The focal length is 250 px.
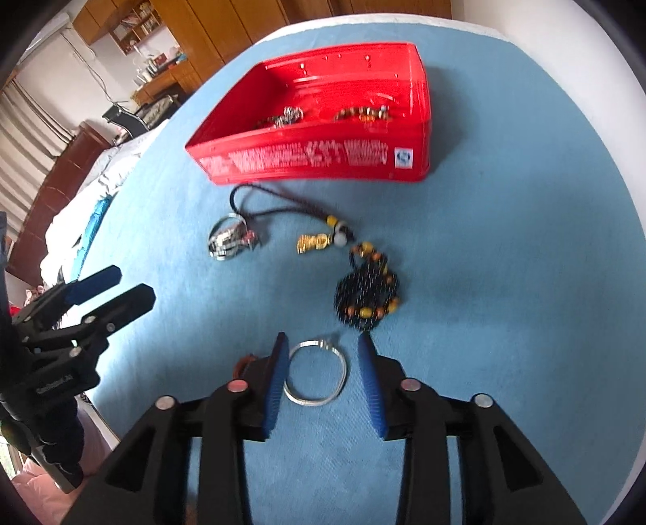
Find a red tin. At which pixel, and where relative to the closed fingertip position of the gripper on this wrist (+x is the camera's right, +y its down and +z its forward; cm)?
[324,156], offset (0.0, -13.9, 6.8)

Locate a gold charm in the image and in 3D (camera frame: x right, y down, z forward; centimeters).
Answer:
[313, 241], at (-0.8, -2.8, 19.9)

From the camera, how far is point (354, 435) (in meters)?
0.139

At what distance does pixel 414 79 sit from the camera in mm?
257

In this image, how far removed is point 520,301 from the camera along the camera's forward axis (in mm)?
141

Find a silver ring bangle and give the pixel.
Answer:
[317, 374]

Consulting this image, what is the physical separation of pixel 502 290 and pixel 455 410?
127 mm

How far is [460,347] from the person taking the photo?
0.144m

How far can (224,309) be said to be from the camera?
200 mm

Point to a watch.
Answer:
[230,240]

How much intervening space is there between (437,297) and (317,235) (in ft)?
0.351

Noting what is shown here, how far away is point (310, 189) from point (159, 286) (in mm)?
194

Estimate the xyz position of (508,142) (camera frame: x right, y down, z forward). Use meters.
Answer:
(0.213, -0.153, 0.193)

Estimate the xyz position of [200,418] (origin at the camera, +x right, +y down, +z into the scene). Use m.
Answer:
(-0.040, 0.046, 0.063)

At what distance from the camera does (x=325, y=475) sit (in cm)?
13.1

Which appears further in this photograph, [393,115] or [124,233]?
[124,233]

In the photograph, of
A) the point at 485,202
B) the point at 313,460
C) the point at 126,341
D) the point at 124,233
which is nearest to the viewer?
the point at 313,460

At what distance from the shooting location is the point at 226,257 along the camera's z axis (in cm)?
21.8

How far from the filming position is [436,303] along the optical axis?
0.160 m

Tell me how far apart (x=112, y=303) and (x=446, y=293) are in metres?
0.214

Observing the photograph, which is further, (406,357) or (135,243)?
(135,243)
